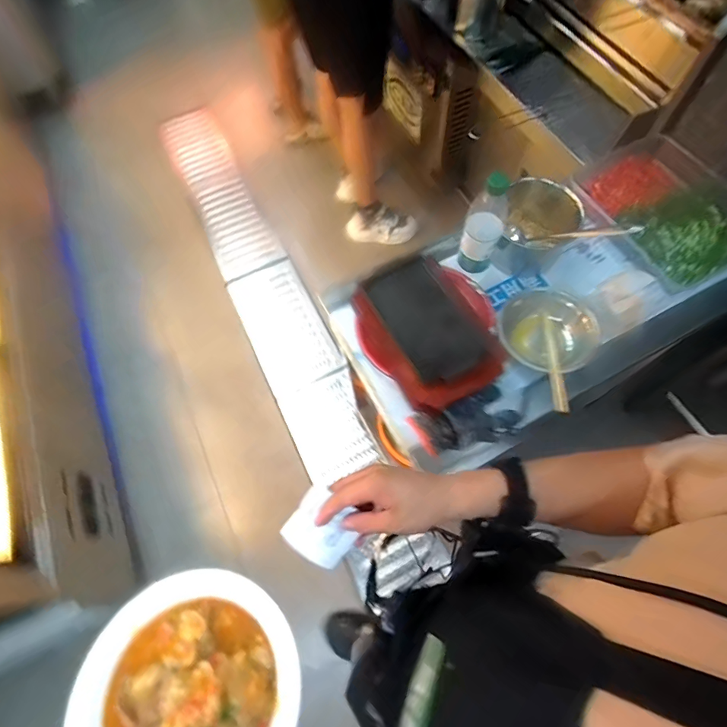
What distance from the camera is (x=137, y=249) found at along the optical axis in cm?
187.2

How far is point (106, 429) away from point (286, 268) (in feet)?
3.01

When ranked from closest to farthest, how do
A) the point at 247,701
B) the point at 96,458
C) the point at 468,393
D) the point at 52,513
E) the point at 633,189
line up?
the point at 247,701 < the point at 468,393 < the point at 633,189 < the point at 52,513 < the point at 96,458

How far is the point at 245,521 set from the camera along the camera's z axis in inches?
55.89

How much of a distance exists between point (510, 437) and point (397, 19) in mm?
1468

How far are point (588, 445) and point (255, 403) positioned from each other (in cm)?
140.4

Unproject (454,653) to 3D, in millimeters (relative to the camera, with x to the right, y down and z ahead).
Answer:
(77, 247, 360)

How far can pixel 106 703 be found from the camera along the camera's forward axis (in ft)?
1.24

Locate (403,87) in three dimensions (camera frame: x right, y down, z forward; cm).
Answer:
(14.9, -103.4, 158.1)

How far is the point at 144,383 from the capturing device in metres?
1.55

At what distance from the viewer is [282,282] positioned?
181.1 centimetres

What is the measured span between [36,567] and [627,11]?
71.47 inches

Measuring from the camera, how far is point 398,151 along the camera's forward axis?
1.79m

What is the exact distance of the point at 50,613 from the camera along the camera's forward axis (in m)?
1.11

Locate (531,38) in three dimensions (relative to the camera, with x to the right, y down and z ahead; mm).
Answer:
(484, -935, 1215)

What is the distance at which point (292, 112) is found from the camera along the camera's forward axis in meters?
2.16

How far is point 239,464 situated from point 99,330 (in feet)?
2.42

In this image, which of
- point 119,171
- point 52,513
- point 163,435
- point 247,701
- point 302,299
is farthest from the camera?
point 119,171

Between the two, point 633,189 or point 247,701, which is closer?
point 247,701

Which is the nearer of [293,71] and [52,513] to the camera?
[52,513]

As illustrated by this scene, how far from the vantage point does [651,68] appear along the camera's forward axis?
102.9 centimetres

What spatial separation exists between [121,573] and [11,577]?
38.5 centimetres

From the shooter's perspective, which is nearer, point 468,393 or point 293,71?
point 468,393
